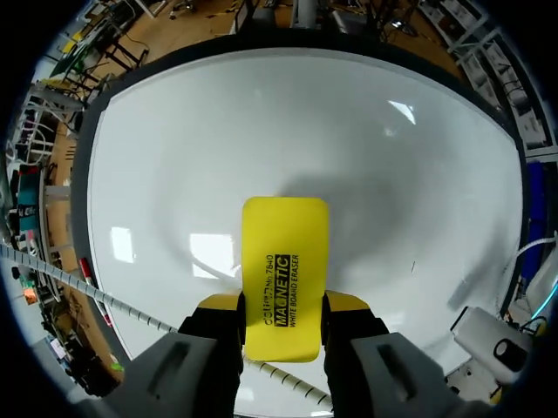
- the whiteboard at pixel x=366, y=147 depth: 148 mm.
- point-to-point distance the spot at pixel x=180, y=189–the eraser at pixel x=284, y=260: 130 mm.
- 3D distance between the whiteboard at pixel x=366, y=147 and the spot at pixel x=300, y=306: 141 mm.
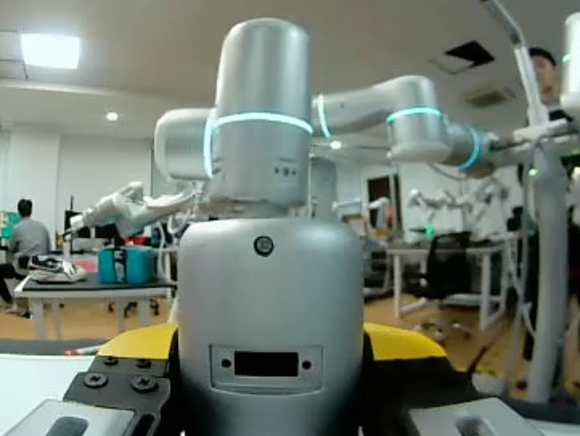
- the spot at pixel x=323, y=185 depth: 5258 mm.
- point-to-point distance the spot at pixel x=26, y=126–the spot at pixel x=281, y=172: 5171 mm.
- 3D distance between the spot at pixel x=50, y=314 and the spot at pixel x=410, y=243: 3952 mm.
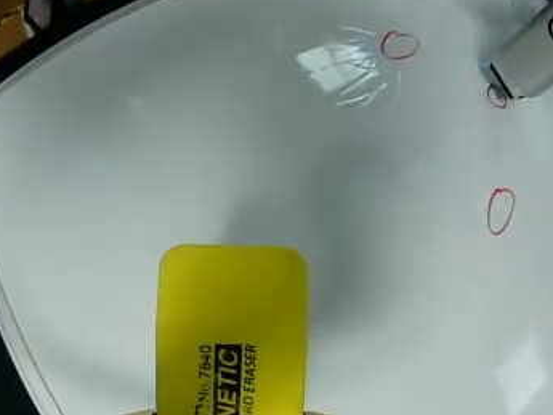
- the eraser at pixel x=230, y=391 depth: 82 mm.
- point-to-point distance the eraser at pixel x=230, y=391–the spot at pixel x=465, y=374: 192 mm.
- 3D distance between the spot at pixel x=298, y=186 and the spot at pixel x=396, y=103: 108 mm.
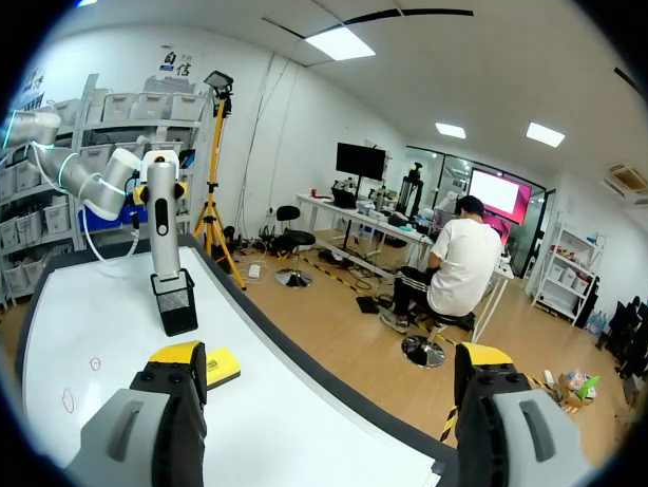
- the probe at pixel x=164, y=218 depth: 269 mm.
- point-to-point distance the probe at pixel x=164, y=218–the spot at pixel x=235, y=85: 2659 mm.
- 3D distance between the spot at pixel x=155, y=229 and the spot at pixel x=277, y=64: 3096 mm.
